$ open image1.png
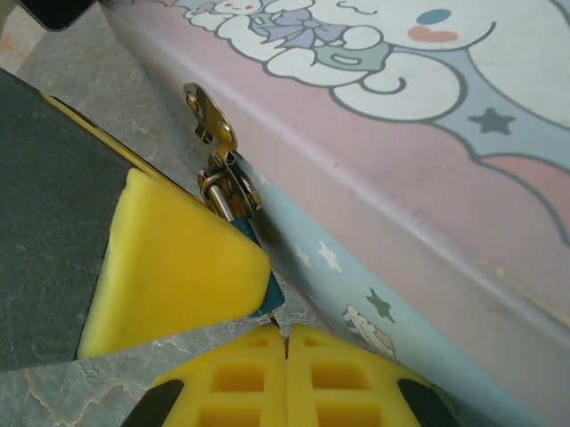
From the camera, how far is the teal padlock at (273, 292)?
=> Approximately 0.087 metres.
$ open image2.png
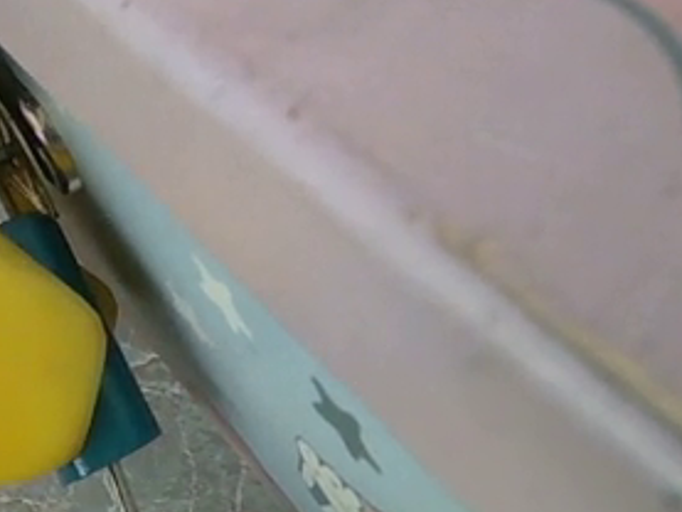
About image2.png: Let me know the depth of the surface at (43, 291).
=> Its depth is about 0.078 metres.
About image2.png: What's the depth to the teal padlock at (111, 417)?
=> Estimated at 0.084 metres.
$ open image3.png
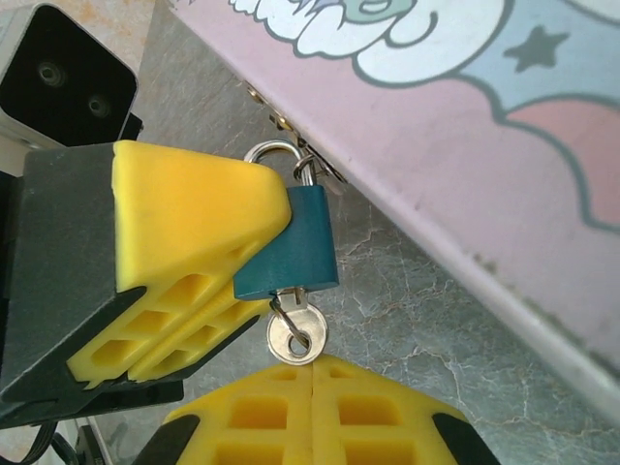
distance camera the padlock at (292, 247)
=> The camera is 0.087 metres from the padlock at (292, 247).
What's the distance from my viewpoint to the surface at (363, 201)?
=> Estimated at 0.195 metres.
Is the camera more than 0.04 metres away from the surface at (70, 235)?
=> yes
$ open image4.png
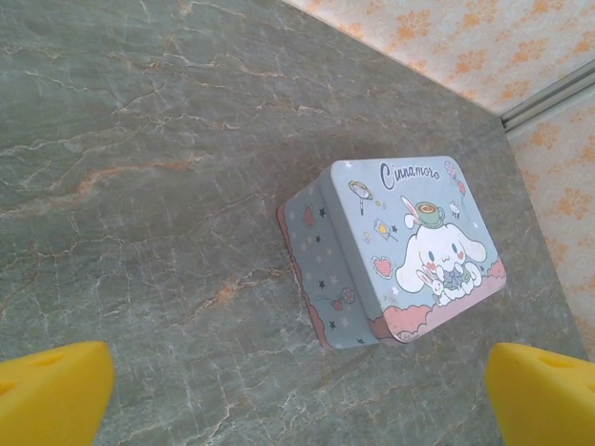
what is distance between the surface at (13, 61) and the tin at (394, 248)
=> Roughly 0.277 metres.
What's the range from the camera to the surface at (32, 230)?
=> 0.207 metres from the camera.
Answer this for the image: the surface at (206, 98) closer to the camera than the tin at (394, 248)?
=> no
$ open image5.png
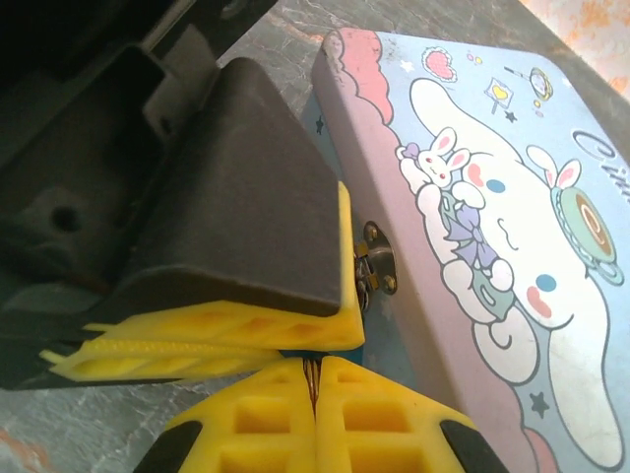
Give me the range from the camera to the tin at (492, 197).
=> I'd say 0.126 metres.
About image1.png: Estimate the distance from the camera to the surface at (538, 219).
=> 0.040 metres from the camera.
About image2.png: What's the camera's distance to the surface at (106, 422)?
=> 0.084 metres.
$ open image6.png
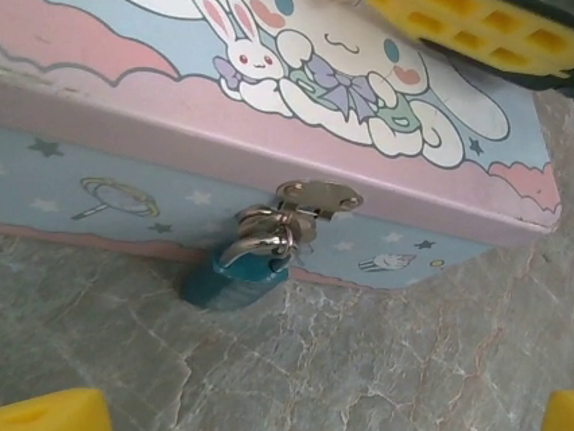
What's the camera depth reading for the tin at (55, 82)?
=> It's 0.092 metres away.
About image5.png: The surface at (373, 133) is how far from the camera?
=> Somewhere near 0.121 metres.
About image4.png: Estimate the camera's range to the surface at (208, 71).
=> About 0.326 metres from the camera.
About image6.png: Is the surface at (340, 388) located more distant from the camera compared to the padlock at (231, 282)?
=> yes
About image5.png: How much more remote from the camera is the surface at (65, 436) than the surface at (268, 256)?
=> The gap is 0.066 metres.
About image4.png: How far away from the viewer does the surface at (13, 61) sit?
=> Somewhere near 0.234 metres.
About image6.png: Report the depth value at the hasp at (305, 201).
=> 0.129 metres or so.
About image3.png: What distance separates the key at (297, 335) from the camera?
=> The key at (297, 335) sits about 0.087 metres away.
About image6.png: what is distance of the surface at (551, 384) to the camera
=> Its depth is about 0.241 metres.
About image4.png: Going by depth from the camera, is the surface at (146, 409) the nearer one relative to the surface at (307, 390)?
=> yes
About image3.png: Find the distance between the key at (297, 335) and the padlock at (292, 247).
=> Somewhere around 0.020 metres.
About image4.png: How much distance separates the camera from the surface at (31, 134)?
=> That's 0.224 metres.
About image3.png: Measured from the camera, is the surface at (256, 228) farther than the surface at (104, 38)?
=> no
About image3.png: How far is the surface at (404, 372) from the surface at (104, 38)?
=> 0.686 metres or so.
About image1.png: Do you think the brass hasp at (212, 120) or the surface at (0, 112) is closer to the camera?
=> The surface at (0, 112) is in front.
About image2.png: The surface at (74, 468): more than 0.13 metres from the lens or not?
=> no
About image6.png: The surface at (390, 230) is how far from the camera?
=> I'd estimate 0.152 metres.
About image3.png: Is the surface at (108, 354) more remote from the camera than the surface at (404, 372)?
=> no
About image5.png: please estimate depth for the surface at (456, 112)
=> The camera is 0.140 metres from the surface at (456, 112).
